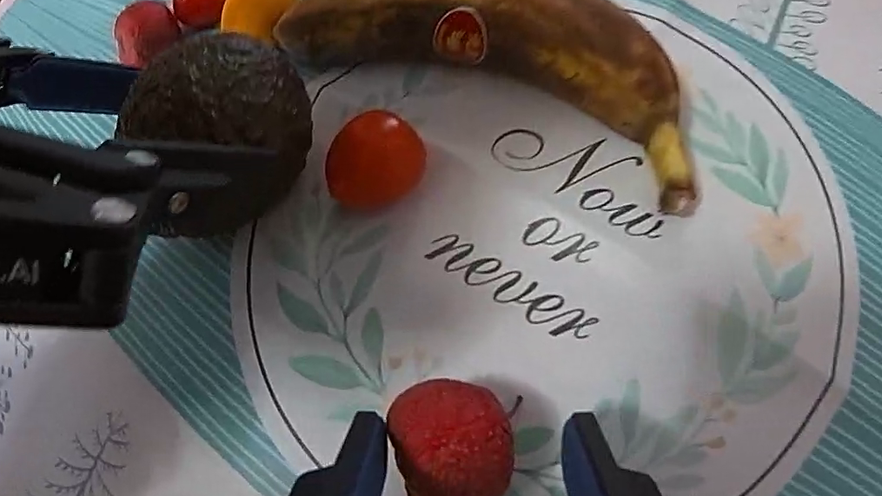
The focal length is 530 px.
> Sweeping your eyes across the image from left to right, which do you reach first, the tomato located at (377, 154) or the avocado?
the avocado
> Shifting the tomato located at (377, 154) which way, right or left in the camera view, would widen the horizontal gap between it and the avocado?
right
